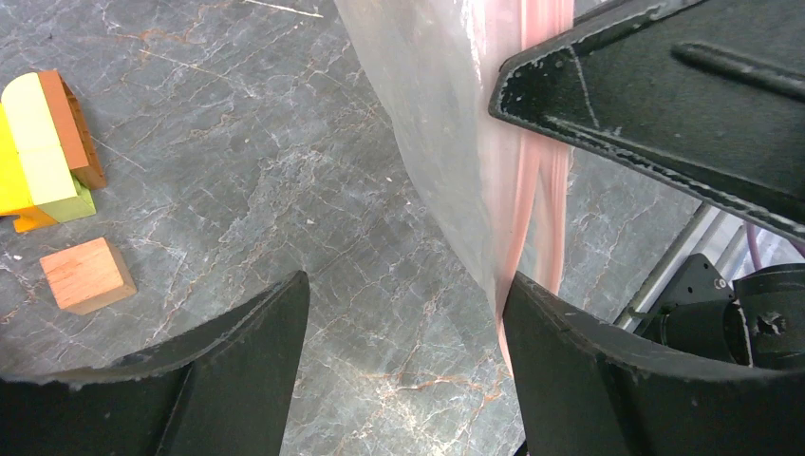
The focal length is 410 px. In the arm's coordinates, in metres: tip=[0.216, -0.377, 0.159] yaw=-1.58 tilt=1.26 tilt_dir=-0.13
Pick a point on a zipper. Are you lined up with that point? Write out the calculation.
Zipper: at (541, 162)
Where the gripper would land if it went straight down: (333, 329)
Gap right in the image ≈ 0.016 m
Gap up in the image ≈ 0.017 m
Image right, in the arm's axes = (cos(yaw), sin(yaw)) = (cos(-1.58), sin(-1.58)) = (-0.009, -1.000)
Image up, in the arm's axes = (-sin(yaw), cos(yaw)) = (1.000, -0.009)
Move = gap right * image right + gap up * image up = 0.016 * (-0.009, -1.000) + 0.017 * (1.000, -0.009) = (0.017, -0.016) m
Goal = tip + move = (0.216, -0.377) + (0.017, -0.016) = (0.233, -0.393) m
Distance to move = sqrt(0.017^2 + (-0.016)^2) = 0.023 m
Lined up (within 0.02 m)? 0.023 >= 0.02, so no
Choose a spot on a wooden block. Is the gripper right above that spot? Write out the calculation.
Wooden block: at (85, 275)
Where the gripper would land if it went straight down: (333, 329)
Gap right in the image ≈ -0.138 m
Gap up in the image ≈ 0.019 m
Image right, in the arm's axes = (cos(yaw), sin(yaw)) = (cos(-1.58), sin(-1.58)) = (-0.009, -1.000)
Image up, in the arm's axes = (-sin(yaw), cos(yaw)) = (1.000, -0.009)
Move = gap right * image right + gap up * image up = -0.138 * (-0.009, -1.000) + 0.019 * (1.000, -0.009) = (0.020, 0.138) m
Goal = tip + move = (0.216, -0.377) + (0.020, 0.138) = (0.236, -0.239) m
Distance to move = sqrt(0.020^2 + 0.138^2) = 0.139 m
Lined up (within 0.02 m)? 0.139 >= 0.02, so no
